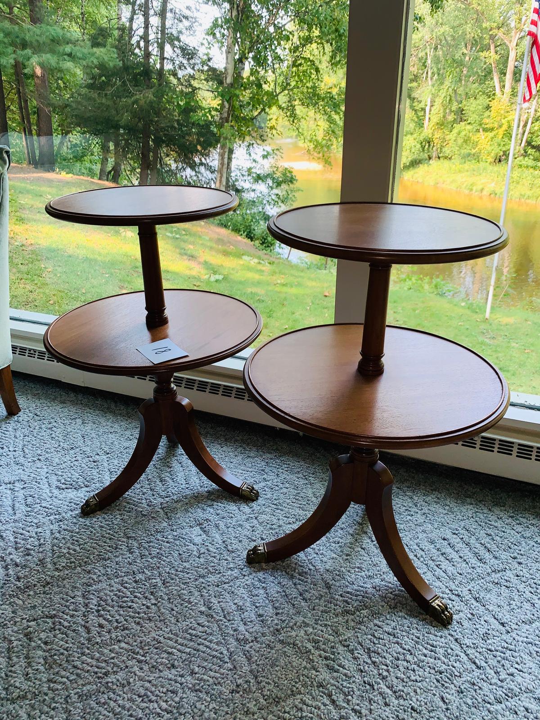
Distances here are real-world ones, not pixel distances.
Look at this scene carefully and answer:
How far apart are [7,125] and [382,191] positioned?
1646mm

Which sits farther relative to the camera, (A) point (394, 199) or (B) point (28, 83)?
(B) point (28, 83)

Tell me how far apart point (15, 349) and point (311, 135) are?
1587 millimetres

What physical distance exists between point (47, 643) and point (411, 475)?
1192 millimetres

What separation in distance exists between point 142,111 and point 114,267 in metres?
0.64

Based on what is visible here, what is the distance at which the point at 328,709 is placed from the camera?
1.20 metres

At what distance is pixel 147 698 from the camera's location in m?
1.22

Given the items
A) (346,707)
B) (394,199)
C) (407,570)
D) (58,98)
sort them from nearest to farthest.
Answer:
1. (346,707)
2. (407,570)
3. (394,199)
4. (58,98)

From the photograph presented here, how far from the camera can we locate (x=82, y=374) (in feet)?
7.87

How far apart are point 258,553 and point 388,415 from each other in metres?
0.60

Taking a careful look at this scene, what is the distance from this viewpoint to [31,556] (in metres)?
1.59

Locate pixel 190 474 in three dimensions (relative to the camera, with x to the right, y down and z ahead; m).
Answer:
(-0.27, 0.39, 1.92)

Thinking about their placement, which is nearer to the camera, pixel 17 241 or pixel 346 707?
pixel 346 707

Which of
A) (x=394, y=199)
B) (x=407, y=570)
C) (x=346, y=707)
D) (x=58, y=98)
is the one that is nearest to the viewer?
(x=346, y=707)

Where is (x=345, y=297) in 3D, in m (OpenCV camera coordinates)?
(0.25, -0.21, 1.91)

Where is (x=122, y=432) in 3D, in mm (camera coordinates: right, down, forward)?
(-564, 275, 2166)

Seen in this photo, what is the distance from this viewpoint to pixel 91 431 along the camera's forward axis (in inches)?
85.1

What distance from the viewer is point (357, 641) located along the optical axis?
1.35m

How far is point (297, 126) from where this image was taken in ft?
6.10

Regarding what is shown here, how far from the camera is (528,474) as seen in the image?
179 centimetres

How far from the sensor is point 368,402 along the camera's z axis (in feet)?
4.15

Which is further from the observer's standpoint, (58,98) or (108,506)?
(58,98)

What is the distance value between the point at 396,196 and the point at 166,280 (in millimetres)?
973
